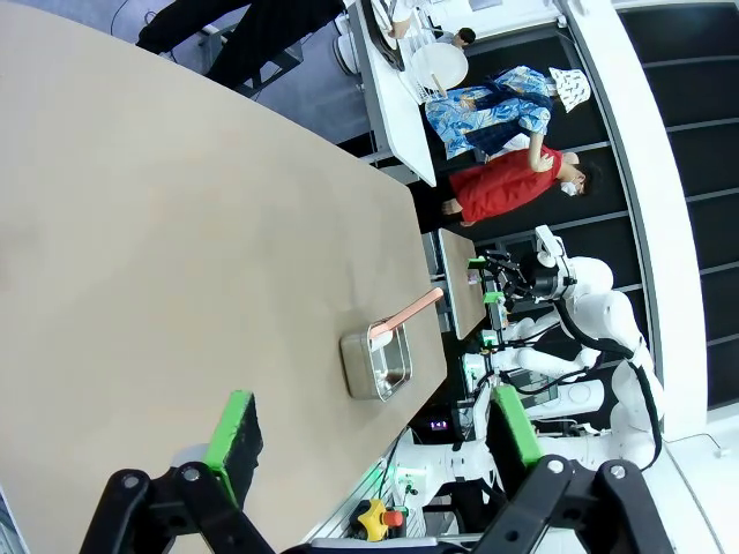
nearer to lens (the white side table at (387, 87) / the surface at (407, 87)) - the white side table at (387, 87)
the surface at (196, 68) compared to the surface at (446, 113), nearer - the surface at (196, 68)
range to the surface at (192, 442) - 0.339 m
camera-to-surface at (90, 107) distance - 0.298 m
the surface at (293, 402) distance to camera - 0.514 m
distance camera to the surface at (106, 407) - 0.277 m
Euclidean distance the surface at (446, 113) to the white side table at (387, 87) - 0.736 m
